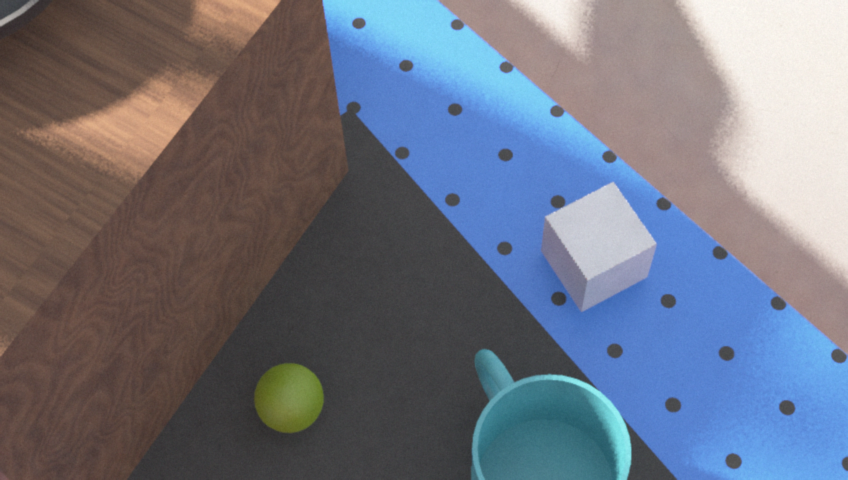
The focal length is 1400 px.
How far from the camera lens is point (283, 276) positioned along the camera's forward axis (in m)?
0.930

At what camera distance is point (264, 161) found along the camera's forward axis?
2.697 ft

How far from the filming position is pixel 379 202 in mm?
952

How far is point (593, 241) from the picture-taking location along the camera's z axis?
88.0 centimetres

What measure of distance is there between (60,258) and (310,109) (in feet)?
0.727

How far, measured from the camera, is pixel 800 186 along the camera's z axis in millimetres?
1157

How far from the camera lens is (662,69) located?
1.205m

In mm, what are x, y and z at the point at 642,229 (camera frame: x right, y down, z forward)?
(138, -7, 882)

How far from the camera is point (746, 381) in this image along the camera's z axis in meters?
0.891

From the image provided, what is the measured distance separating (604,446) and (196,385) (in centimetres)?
26.1

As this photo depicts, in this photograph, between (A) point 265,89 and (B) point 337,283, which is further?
(B) point 337,283

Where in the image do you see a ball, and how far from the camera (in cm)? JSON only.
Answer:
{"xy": [288, 398], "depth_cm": 84.9}

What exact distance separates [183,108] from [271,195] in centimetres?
15.7

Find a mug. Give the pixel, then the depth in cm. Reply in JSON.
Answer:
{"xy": [546, 429], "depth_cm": 87.5}

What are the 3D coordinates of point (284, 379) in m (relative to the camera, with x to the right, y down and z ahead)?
(-0.085, 0.085, 0.853)

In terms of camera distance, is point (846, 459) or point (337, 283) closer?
point (846, 459)

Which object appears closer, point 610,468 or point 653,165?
point 610,468

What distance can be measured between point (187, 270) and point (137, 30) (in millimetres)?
144

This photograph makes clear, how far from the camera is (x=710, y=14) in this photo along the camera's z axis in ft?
3.584
